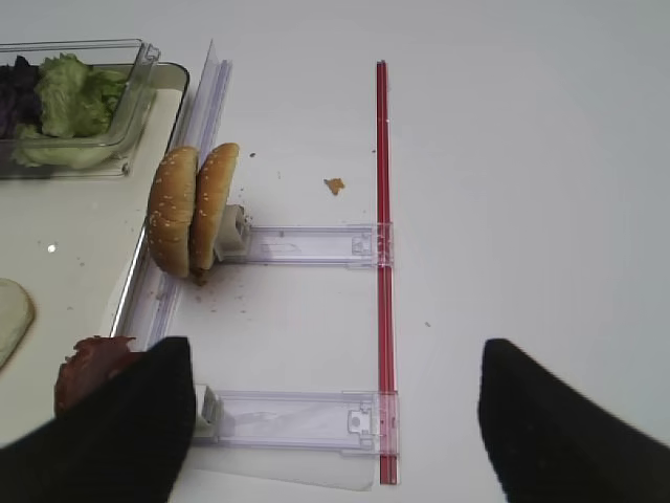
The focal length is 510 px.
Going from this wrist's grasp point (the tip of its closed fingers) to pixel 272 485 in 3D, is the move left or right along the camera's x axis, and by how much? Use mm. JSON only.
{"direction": "left", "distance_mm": 39}

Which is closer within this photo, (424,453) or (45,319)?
(424,453)

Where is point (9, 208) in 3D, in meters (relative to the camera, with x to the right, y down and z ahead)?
(-0.282, -0.024, 0.443)

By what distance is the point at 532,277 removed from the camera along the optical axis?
1.259 feet

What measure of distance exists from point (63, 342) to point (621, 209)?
43.9 cm

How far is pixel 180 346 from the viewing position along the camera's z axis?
0.360 feet

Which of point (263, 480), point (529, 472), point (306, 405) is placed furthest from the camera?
point (306, 405)

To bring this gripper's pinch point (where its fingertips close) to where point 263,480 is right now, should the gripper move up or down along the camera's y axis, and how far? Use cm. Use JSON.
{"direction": "down", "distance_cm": 11.6}

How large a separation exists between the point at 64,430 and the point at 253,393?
0.904 ft

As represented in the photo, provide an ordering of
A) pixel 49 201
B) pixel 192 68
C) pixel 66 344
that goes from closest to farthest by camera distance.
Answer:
pixel 66 344 → pixel 49 201 → pixel 192 68

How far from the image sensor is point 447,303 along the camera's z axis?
0.375 metres

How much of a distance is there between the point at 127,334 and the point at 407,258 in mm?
215

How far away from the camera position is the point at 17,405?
1.134ft

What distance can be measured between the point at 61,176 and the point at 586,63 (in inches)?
20.27

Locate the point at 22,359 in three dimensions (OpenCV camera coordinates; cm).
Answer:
(-22.2, 8.7, 36.3)

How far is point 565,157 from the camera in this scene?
44.9 centimetres

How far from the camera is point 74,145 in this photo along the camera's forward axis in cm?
43.7

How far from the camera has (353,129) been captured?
48.2 centimetres

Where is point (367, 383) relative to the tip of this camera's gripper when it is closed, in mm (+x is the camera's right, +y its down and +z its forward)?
(20, 66, 225)

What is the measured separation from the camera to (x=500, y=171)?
1.456 ft

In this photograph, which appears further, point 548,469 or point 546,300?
point 546,300

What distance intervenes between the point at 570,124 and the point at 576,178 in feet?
0.217

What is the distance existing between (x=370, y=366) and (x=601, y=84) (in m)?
0.365

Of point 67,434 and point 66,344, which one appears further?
point 66,344

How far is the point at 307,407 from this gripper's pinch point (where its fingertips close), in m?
0.232

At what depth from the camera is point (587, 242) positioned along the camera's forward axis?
399 millimetres

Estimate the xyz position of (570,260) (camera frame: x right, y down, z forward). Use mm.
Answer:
(176, 19, 391)
